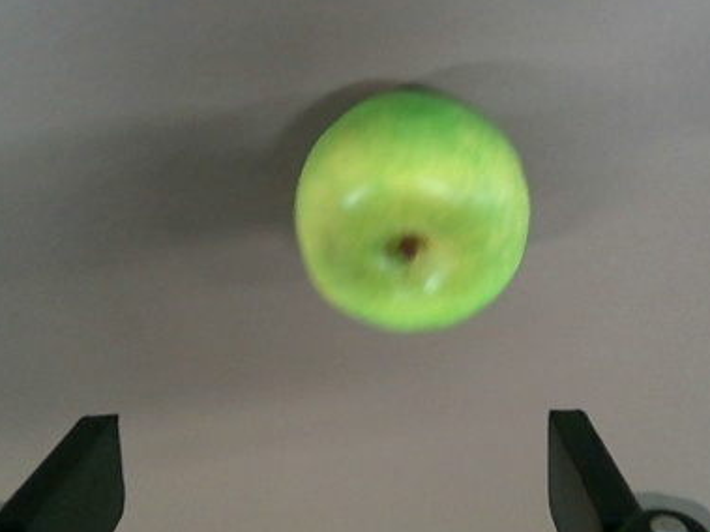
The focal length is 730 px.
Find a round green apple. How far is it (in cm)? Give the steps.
Pixel: (411, 208)
Endpoints: (413, 90), (413, 332)
Apparent span = 332 - 90 = 242 px
Physical span ≈ 8.5 cm
Distance from the camera = focal length · physical span / apparent span = 730 · 8.5 / 242 = 25.6 cm
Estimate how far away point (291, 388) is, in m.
0.343
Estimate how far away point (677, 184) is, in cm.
30.0
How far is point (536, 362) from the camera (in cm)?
33.8
